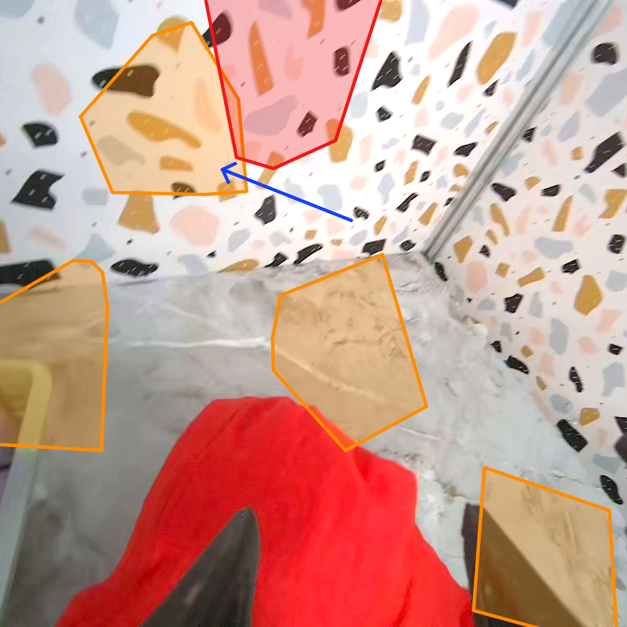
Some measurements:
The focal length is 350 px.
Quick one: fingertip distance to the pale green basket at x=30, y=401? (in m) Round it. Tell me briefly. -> The fingertips are 0.34 m from the pale green basket at x=30, y=401.
